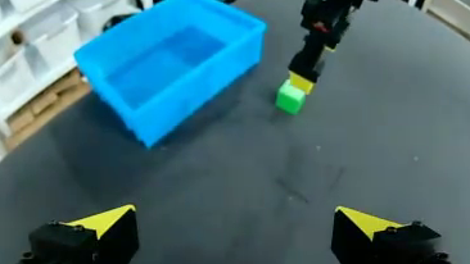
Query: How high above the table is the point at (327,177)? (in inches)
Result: 0.0
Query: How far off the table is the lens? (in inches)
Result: 11.0
